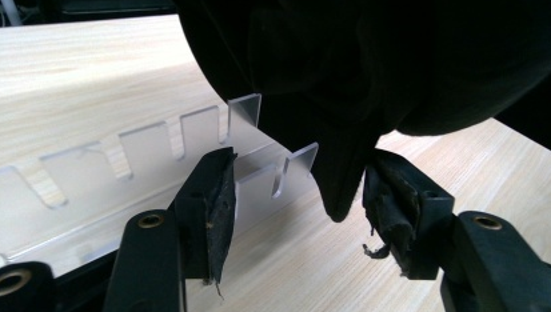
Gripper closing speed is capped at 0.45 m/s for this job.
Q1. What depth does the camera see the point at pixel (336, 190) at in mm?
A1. 137 millimetres.

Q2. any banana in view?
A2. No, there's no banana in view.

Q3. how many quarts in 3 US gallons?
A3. 12 quarts

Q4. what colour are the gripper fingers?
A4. Black

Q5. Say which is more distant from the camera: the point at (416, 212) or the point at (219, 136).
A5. The point at (219, 136).

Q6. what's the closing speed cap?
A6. 0.45 m/s

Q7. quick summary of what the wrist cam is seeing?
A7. Two gripper fingers sit around a dark, soft-looking black object, next to a clear slotted plastic rack on a light wood-grain surface.

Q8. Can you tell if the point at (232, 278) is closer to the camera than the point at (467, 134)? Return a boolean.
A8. True

